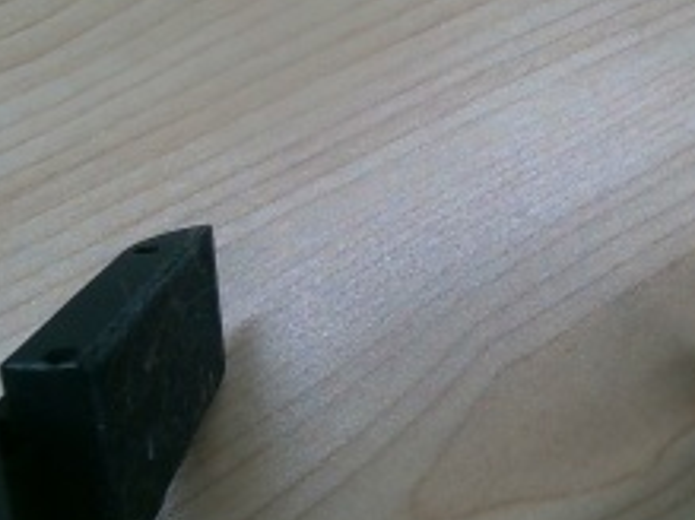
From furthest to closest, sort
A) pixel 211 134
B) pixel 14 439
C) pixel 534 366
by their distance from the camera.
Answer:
pixel 211 134, pixel 534 366, pixel 14 439

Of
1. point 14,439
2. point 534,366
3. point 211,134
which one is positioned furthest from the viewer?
point 211,134

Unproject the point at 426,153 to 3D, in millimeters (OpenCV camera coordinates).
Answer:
(14, -19, 123)

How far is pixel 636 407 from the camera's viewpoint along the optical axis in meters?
0.100

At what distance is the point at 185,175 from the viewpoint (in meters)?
0.125

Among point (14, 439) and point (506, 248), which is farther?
point (506, 248)

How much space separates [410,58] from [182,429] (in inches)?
3.31

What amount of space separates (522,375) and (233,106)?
0.237 ft

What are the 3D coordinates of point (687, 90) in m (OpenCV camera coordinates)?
(0.065, -0.032, 0.126)

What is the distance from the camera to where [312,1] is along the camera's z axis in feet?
0.466

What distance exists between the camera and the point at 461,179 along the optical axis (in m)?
0.120

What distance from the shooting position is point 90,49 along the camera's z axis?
0.459 feet

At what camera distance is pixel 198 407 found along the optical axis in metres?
0.094

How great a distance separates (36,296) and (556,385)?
0.276ft

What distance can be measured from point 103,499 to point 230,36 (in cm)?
9.9

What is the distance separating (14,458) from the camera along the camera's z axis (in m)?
0.067

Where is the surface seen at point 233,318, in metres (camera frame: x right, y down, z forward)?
(-0.018, 0.009, 0.112)

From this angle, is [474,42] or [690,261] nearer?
[690,261]

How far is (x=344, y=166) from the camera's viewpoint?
0.404 feet

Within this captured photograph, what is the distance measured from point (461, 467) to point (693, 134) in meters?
0.074

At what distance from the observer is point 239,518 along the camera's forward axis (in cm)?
9.8
